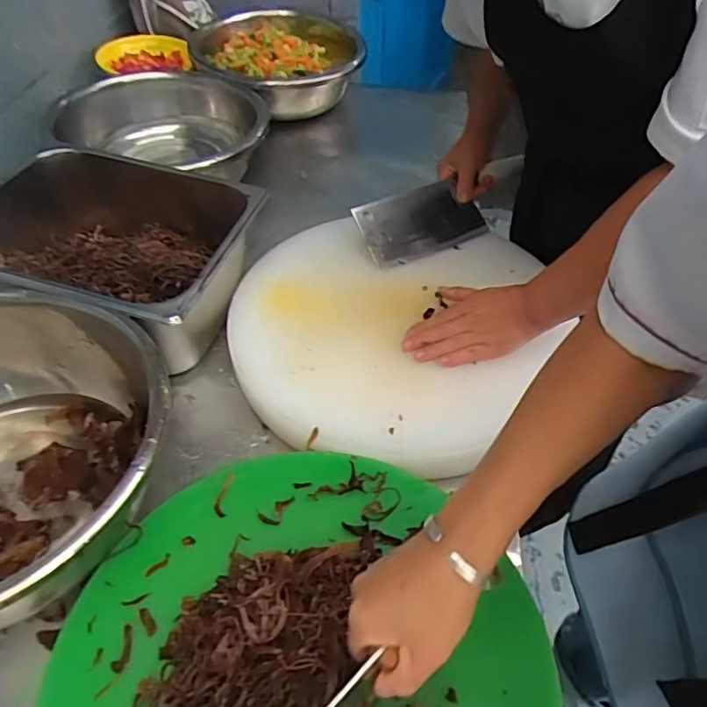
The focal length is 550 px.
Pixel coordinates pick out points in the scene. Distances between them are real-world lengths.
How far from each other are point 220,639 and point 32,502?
270 millimetres

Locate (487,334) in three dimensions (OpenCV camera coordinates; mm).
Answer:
(157, -22, 648)

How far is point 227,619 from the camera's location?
0.425 metres

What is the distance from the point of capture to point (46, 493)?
563 millimetres

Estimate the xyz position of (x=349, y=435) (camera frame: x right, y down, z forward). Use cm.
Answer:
(-0.4, 8.7, 58.5)

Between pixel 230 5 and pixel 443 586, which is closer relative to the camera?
pixel 443 586

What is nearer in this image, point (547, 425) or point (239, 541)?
point (547, 425)

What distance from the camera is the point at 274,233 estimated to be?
893mm

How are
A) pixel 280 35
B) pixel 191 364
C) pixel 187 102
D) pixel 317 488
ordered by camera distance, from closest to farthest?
pixel 317 488 < pixel 191 364 < pixel 187 102 < pixel 280 35

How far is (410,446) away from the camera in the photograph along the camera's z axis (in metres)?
0.583

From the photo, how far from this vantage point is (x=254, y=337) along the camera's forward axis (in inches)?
26.05

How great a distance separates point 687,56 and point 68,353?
2.161 feet

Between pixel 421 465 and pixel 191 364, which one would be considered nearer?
pixel 421 465

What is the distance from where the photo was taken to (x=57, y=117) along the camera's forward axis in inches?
33.57

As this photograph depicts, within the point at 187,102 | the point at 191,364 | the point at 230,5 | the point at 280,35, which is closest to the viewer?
the point at 191,364

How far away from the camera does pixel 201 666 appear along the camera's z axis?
0.412 meters

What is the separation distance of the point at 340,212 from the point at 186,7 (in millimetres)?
644

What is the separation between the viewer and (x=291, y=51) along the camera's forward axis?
112.6cm

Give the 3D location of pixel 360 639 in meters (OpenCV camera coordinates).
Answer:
(0.005, 0.180, 0.349)

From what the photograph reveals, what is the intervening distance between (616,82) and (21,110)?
933 mm

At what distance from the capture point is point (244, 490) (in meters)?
0.541

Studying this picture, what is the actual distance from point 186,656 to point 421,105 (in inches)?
43.03

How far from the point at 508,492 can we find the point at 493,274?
1.596 ft
